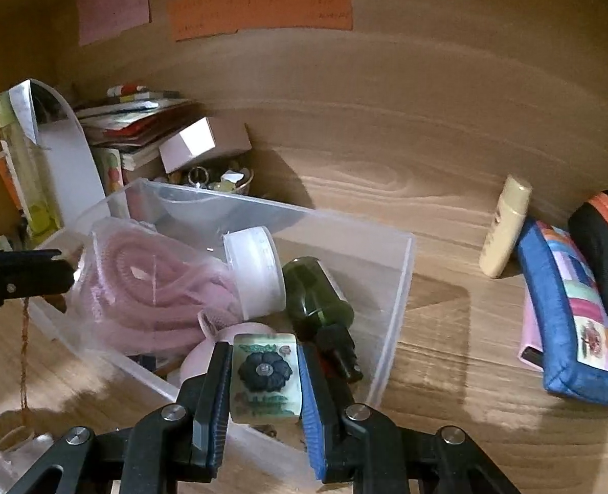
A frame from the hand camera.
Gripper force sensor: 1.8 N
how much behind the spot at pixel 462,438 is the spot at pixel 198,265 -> Close to 126 mm.
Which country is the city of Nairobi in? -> Nairobi is in Kenya.
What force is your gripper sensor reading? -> The gripper force sensor reads 1.8 N.
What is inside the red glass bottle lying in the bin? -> The bottle is green, not red.
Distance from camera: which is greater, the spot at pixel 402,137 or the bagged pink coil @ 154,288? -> The spot at pixel 402,137 is the farther one.
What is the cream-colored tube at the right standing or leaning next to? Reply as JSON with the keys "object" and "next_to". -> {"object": "cream-colored tube", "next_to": "blue pouch"}
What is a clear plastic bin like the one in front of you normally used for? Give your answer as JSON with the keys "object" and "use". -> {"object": "clear plastic bin", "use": "storing and organizing small items"}
